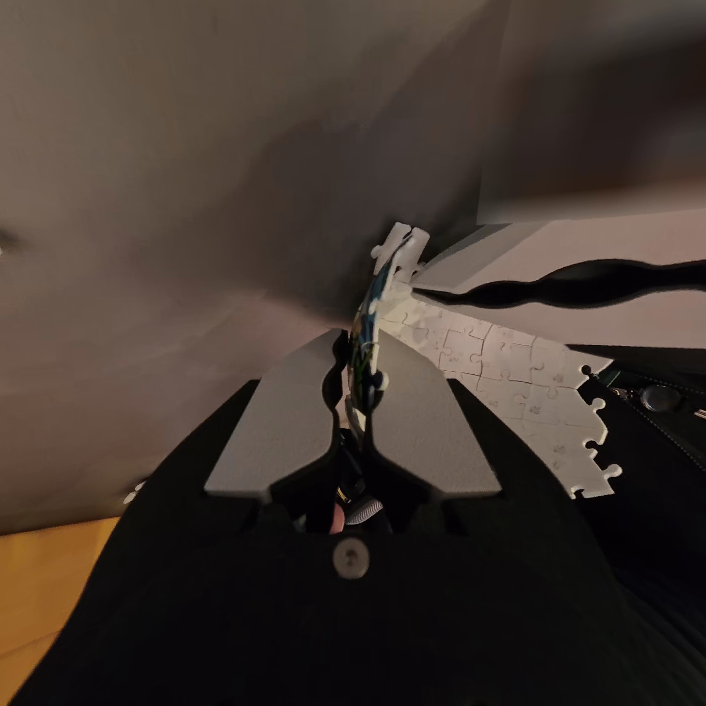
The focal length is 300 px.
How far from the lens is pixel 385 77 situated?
80 millimetres

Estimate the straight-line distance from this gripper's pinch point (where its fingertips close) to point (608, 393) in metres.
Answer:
0.28

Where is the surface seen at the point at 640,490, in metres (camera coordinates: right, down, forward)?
(0.259, 0.124, 0.266)

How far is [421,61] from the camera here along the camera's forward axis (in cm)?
8.1

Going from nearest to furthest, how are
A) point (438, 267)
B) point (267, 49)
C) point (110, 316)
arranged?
point (267, 49) < point (110, 316) < point (438, 267)

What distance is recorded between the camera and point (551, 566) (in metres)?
0.05

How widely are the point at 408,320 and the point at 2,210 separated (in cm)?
15.5

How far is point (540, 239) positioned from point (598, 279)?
35mm

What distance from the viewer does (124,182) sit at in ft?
0.22

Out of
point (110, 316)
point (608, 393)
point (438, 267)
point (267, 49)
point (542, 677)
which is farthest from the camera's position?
point (608, 393)

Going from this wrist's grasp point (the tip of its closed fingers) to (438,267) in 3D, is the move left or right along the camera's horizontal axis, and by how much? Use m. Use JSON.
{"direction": "right", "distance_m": 0.034}

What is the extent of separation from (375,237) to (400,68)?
0.171 ft

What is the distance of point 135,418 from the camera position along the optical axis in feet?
0.43

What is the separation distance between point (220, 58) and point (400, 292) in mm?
113

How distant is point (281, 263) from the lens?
10.9 centimetres

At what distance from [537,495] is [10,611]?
0.703ft

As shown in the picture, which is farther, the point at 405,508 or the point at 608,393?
the point at 608,393

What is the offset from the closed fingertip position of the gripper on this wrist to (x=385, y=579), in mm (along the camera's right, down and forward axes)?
(5, 46, -96)

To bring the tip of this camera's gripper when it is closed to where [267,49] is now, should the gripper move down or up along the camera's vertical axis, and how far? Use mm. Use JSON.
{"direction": "up", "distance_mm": 55}

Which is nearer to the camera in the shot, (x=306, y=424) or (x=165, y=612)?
(x=165, y=612)

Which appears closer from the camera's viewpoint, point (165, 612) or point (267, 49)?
point (165, 612)

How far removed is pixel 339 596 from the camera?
0.04 metres

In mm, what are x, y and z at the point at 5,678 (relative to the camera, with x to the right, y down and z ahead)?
(-135, 126, 115)

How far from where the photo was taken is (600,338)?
0.353ft

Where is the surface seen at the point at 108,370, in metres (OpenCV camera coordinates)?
(-0.087, 0.006, 0.105)

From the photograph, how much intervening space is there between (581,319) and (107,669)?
0.463 ft

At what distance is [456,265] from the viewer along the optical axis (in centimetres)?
11.3
